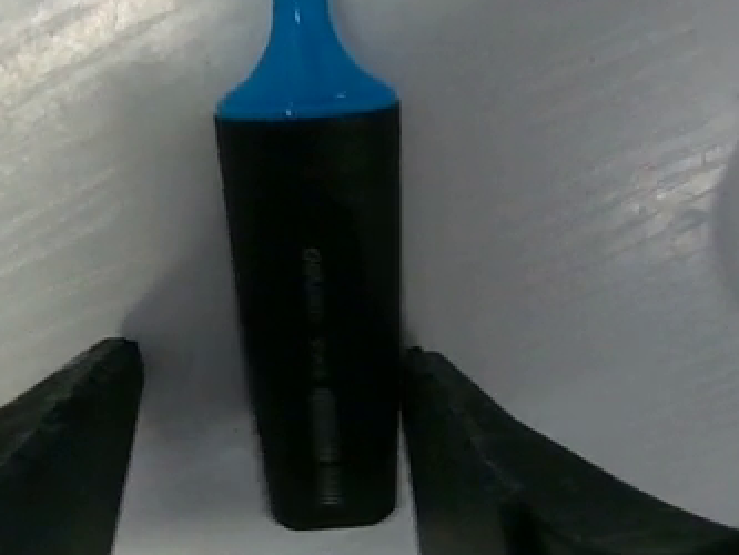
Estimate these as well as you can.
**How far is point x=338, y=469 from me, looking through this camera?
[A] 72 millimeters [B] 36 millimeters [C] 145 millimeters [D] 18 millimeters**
[C] 145 millimeters

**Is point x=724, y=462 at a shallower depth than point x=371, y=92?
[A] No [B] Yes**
[A] No

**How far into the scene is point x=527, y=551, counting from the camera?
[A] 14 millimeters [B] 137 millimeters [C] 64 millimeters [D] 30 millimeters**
[C] 64 millimeters

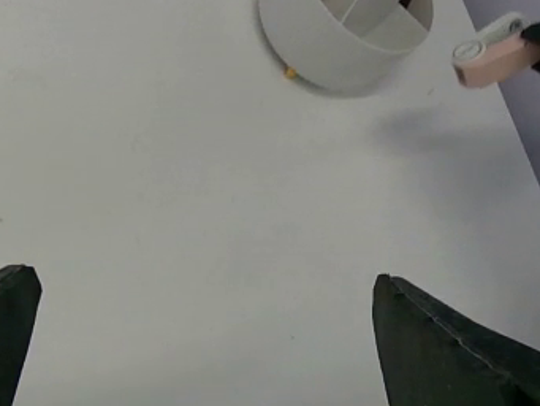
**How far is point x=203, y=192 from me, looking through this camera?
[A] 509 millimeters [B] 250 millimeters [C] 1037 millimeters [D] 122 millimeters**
[A] 509 millimeters

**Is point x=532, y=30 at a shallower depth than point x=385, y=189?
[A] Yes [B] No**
[A] Yes

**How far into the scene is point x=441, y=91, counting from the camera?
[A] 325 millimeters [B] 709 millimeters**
[B] 709 millimeters

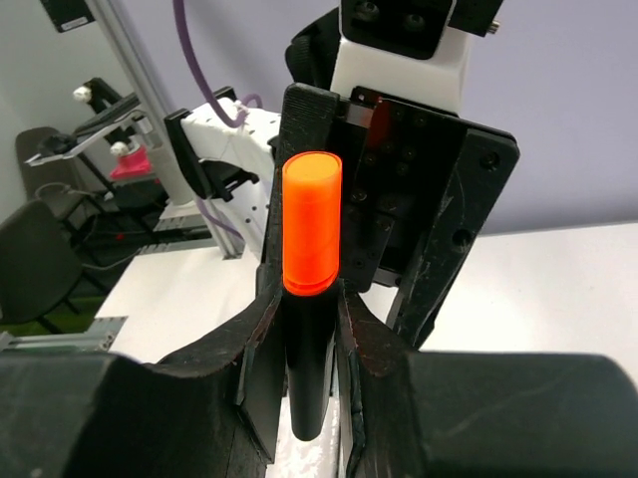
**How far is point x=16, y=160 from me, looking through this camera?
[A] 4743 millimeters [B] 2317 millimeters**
[B] 2317 millimeters

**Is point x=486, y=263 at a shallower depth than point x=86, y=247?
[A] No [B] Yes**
[B] Yes

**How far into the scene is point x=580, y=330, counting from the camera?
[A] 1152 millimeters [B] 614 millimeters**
[B] 614 millimeters

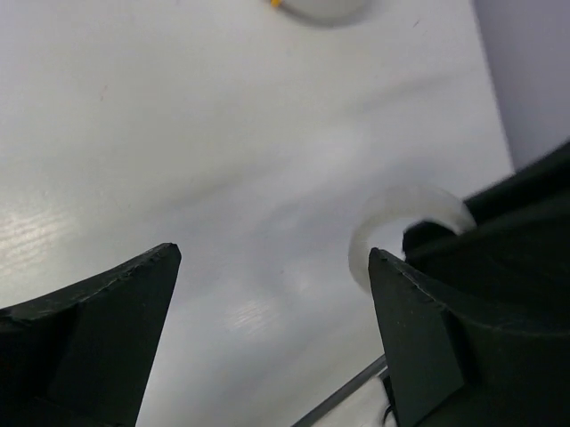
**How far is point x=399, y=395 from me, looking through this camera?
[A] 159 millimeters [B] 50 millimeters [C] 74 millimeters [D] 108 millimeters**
[D] 108 millimeters

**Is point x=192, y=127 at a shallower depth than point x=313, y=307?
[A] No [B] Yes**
[B] Yes

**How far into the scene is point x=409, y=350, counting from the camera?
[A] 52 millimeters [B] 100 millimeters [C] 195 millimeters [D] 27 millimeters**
[B] 100 millimeters

